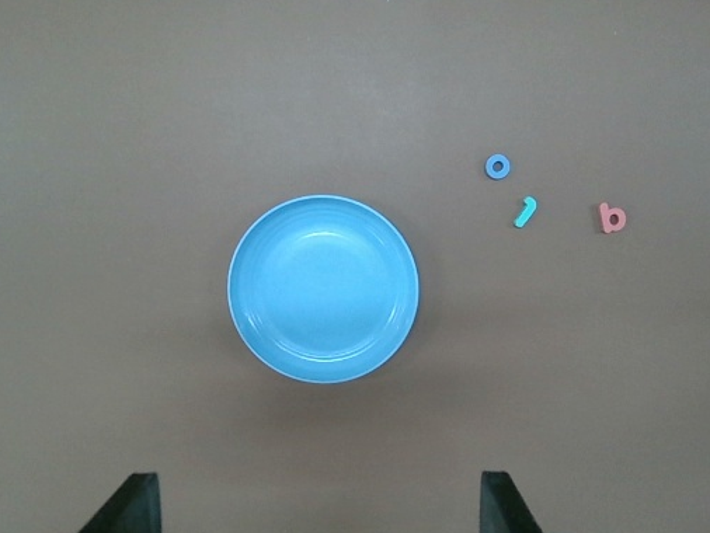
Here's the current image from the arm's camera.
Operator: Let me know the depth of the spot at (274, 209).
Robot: roughly 55.4 cm
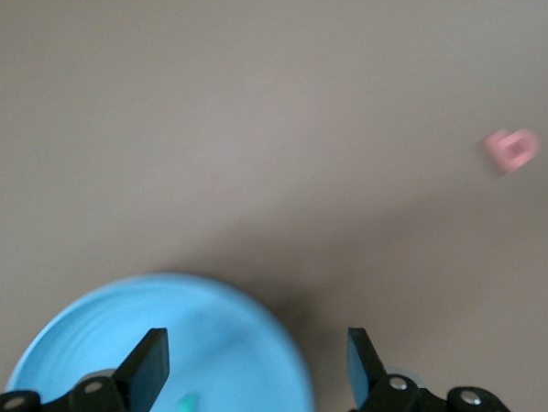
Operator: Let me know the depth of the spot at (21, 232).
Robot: roughly 25.0 cm
